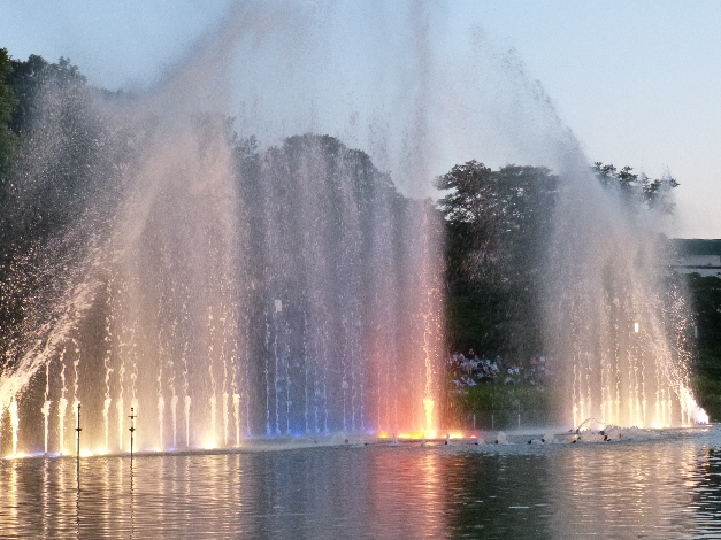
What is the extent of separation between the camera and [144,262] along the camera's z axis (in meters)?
39.0

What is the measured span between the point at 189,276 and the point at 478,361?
117 ft

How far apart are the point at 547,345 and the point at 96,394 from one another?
33.7 m

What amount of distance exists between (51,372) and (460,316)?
114 ft

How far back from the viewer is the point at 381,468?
28.0 meters

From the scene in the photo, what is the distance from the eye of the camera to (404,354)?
1607 inches

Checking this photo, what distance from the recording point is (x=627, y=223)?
46.5m

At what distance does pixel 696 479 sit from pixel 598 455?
6.03 m

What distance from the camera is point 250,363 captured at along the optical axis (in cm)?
4788

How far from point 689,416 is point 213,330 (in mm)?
16339

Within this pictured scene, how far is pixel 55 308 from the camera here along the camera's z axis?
149 feet

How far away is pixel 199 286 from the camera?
4002 centimetres

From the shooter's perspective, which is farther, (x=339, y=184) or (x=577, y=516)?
(x=339, y=184)

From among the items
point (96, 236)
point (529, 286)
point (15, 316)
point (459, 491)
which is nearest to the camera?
point (459, 491)

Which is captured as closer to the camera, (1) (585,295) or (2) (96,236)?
(2) (96,236)

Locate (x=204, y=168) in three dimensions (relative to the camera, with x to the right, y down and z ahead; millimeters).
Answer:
(-4196, -2731, 38927)

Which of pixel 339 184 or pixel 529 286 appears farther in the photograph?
pixel 529 286

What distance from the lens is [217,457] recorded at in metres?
31.0

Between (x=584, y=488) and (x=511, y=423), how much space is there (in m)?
25.2

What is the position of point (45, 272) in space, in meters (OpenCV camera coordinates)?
(-11.18, 0.10, 51.30)

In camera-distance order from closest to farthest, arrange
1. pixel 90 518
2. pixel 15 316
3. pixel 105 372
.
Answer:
1. pixel 90 518
2. pixel 105 372
3. pixel 15 316

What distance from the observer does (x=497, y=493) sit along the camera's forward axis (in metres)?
22.7

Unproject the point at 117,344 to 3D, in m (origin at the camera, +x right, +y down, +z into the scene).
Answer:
(-6.88, 2.10, 40.99)
